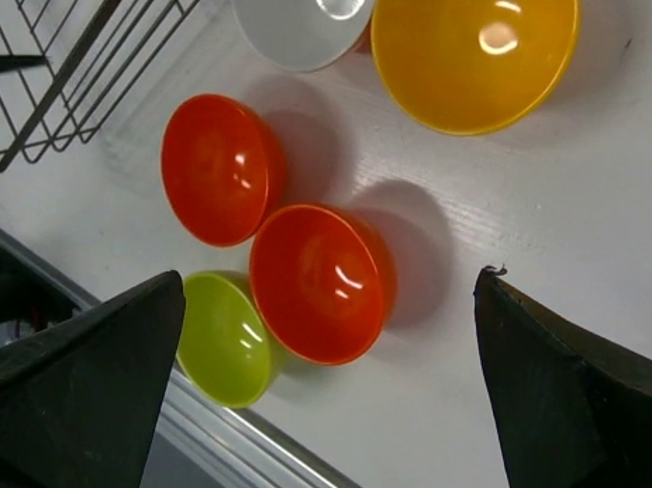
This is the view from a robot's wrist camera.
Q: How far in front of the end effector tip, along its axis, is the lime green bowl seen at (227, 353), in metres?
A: 0.128
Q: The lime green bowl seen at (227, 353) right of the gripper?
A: No
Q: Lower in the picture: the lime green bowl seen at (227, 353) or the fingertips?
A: The lime green bowl seen at (227, 353)
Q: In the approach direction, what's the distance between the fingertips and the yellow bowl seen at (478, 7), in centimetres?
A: 21.0
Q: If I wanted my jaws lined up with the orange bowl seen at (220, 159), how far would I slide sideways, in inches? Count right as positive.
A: -3.8
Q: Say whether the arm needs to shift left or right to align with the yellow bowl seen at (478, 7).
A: right
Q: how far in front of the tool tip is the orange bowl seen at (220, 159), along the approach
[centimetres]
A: 23.6
